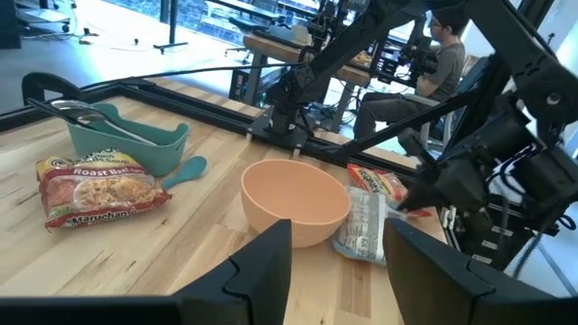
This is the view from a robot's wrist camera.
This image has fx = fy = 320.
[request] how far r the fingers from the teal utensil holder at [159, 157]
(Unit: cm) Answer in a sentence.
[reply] Measured from the fingertips, the teal utensil holder at [159, 157] is 42.7 centimetres away.
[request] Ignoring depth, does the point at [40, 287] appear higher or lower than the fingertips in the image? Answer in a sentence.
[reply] The point at [40, 287] is lower in the image.
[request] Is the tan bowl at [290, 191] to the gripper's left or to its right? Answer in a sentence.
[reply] From the hand's current position, the tan bowl at [290, 191] is to the left.
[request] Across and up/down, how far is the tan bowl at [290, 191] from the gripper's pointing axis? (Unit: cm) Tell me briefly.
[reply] It's 4.6 centimetres to the left and 12.8 centimetres down.
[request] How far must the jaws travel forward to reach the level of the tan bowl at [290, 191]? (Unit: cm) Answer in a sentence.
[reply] Moving straight along its axis, the tool tip reaches the level of the tan bowl at [290, 191] after 35.0 centimetres.
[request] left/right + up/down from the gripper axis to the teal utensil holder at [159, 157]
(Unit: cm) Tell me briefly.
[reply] Shift 23.8 centimetres to the left and 7.3 centimetres down.
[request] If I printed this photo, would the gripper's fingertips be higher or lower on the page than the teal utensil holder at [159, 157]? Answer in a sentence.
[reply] In the photo, the gripper's fingertips appear lower than the teal utensil holder at [159, 157].
